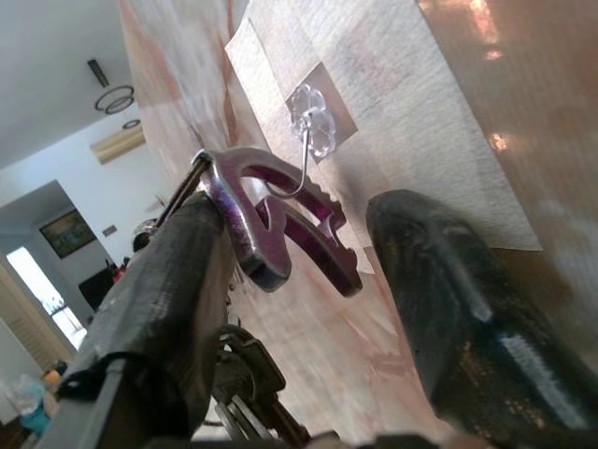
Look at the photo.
Q: How far away does the purple metal carabiner-style key holder at (x=276, y=229) sit from the point where this was shot? A rough figure will do.
A: Along the camera's viewing axis, the purple metal carabiner-style key holder at (x=276, y=229) is 4 in out.
Q: How far away does the spot at (x=451, y=136) sit from the point where this was shot? A rough figure will do.
A: Along the camera's viewing axis, the spot at (x=451, y=136) is 3 in out.
Q: How far away does the spot at (x=355, y=44) sit from the point where this was shot? A rough figure will do.
A: Along the camera's viewing axis, the spot at (x=355, y=44) is 3 in out.
Q: How far away does the spot at (x=277, y=184) sit from the point where this was shot? A rough figure will do.
A: Along the camera's viewing axis, the spot at (x=277, y=184) is 5 in out.
Q: How far away does the spot at (x=321, y=66) sit from the point where this was shot? A rough figure will do.
A: Along the camera's viewing axis, the spot at (x=321, y=66) is 4 in out.
